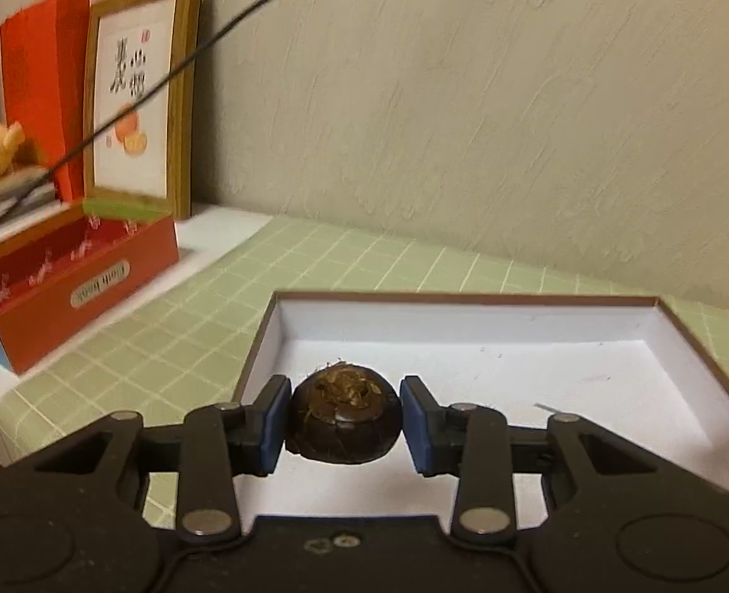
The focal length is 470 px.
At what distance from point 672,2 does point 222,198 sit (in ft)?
2.108

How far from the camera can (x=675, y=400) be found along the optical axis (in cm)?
30.2

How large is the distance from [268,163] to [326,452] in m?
0.540

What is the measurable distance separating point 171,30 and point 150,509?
571 mm

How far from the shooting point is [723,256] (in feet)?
1.371

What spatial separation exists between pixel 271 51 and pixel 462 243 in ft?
1.121

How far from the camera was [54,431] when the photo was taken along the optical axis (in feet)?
0.864

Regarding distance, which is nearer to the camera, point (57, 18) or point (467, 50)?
point (467, 50)

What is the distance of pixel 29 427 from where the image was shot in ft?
0.864

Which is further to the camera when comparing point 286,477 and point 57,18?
point 57,18

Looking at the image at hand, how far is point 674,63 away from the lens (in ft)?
1.175

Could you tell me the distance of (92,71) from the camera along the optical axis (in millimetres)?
604

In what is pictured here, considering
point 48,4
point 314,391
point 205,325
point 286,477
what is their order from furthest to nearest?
point 48,4
point 205,325
point 286,477
point 314,391

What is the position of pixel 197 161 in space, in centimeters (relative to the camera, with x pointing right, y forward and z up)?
(-25.2, 65.9, 20.2)

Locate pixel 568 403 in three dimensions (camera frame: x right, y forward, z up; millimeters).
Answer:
(146, 310, -77)

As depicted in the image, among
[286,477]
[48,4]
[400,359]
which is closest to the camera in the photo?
[286,477]

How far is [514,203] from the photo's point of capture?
0.504 m

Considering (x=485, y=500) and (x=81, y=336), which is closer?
(x=485, y=500)

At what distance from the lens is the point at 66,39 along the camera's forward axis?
564 mm

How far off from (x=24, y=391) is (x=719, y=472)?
50.5cm

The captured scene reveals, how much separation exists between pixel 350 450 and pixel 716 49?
0.506 m

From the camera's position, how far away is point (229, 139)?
61.7 cm

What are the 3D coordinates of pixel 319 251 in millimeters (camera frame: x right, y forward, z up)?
(-49, 511, 49)
